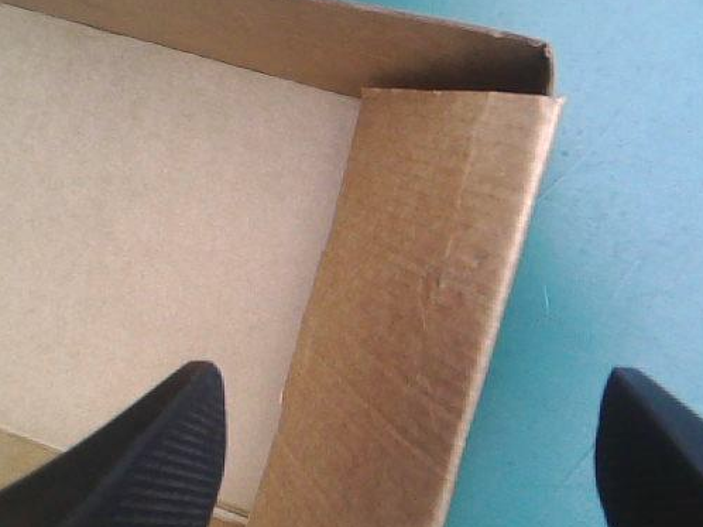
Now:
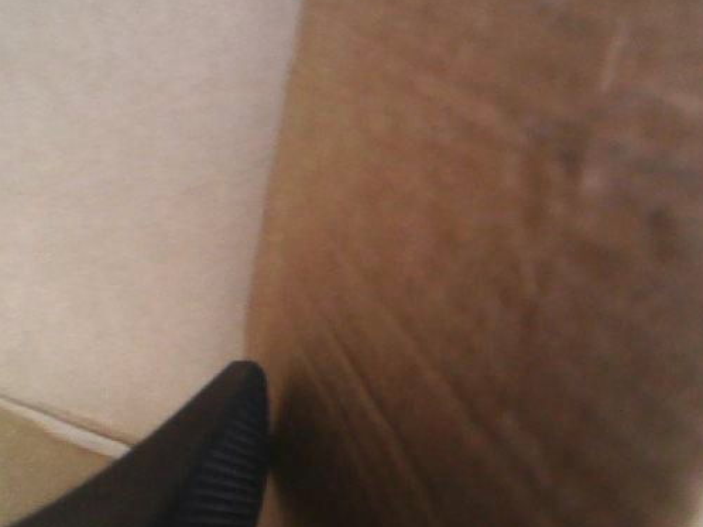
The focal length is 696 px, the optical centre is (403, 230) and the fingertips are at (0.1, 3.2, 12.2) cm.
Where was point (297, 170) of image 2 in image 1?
[323, 302]
